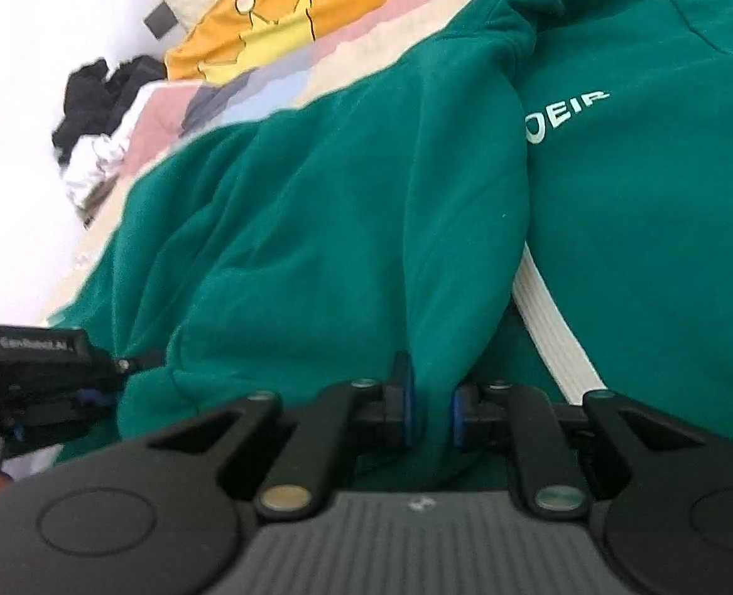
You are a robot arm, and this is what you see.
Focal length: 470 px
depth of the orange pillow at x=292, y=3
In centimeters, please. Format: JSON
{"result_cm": 71.1}

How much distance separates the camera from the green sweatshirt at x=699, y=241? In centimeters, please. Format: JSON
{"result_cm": 11.2}

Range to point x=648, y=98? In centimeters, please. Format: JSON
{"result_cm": 15.7}

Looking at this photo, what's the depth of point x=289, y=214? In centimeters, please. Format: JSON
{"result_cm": 24.0}

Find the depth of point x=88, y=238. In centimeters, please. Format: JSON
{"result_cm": 72.6}

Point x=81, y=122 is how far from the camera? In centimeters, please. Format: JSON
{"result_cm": 106.5}

